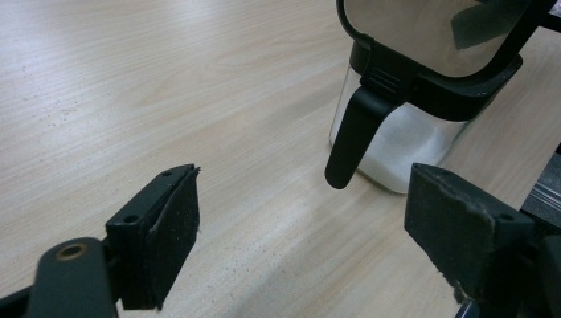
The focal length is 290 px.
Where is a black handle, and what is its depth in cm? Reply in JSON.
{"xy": [368, 109], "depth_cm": 13.1}
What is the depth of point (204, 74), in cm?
26.2
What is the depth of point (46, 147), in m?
0.189
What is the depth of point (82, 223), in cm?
15.6
